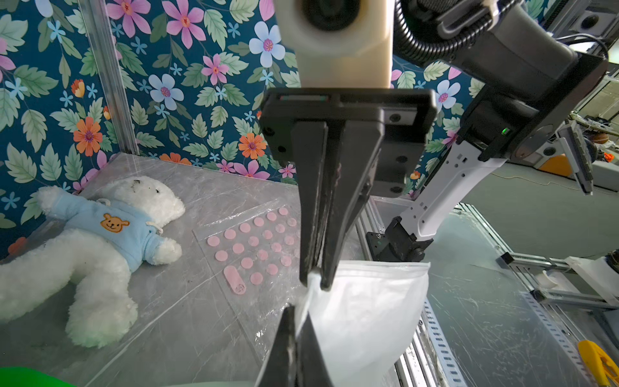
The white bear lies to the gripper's left.
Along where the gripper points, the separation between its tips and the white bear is 21.9cm.
